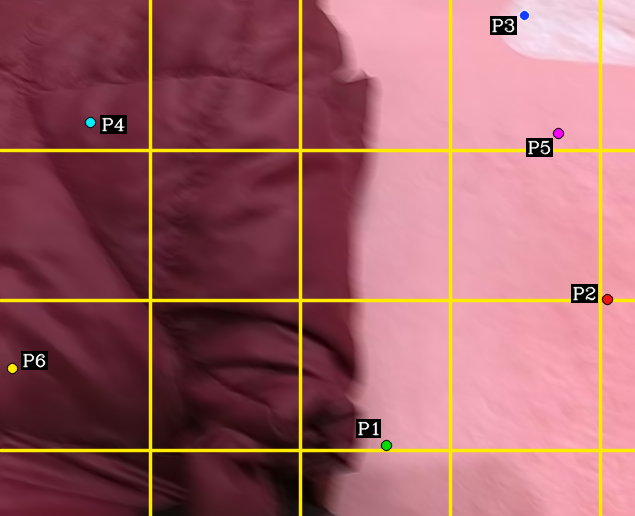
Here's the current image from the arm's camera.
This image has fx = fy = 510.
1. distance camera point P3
34.4cm
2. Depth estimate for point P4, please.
11.0cm
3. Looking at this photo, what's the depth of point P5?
21.9cm
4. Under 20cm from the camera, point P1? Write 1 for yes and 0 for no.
1
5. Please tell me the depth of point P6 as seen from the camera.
9.7cm
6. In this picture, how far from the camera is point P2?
14.2cm
